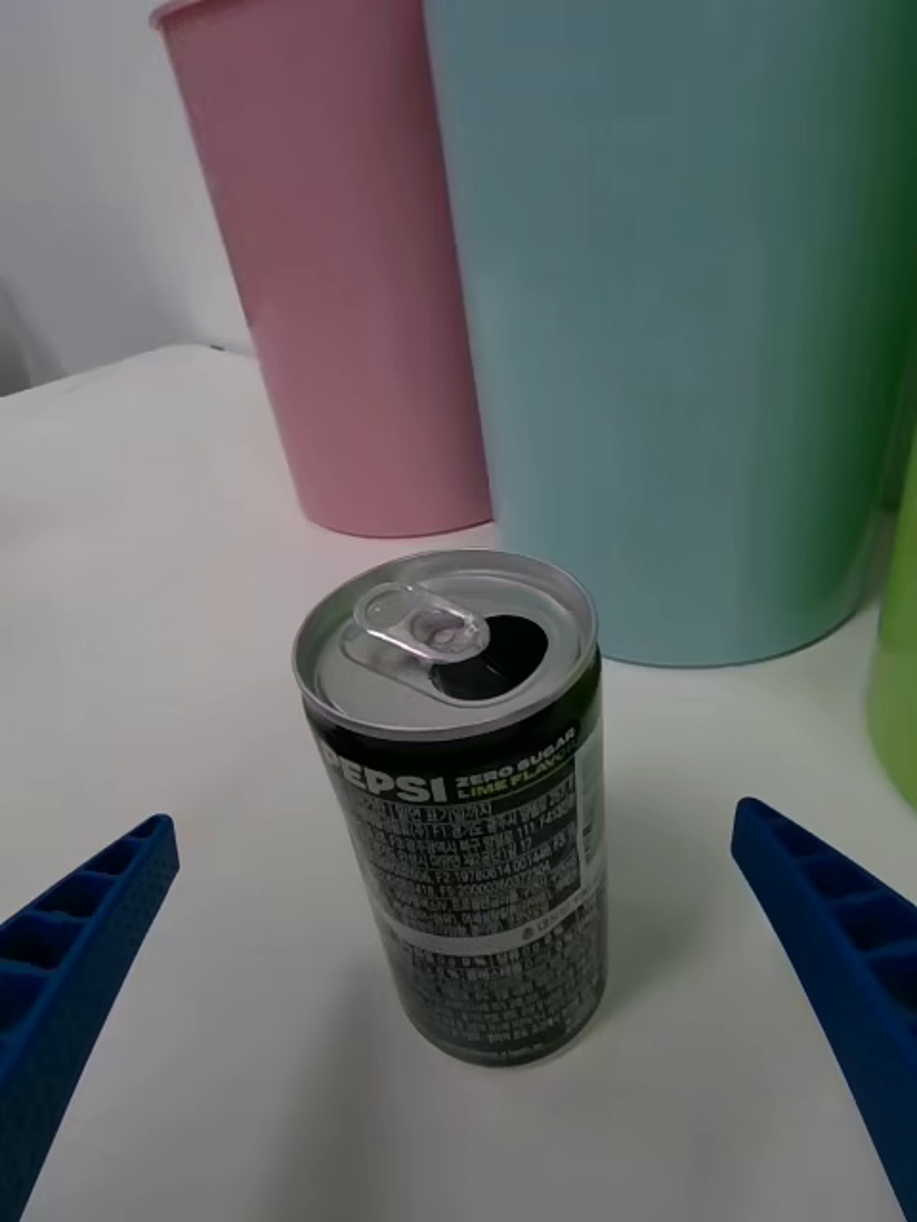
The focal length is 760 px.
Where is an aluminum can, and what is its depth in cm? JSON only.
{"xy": [461, 804], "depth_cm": 11.6}
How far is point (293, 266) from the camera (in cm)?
30.5
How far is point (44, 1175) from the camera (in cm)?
16.0
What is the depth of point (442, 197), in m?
0.284
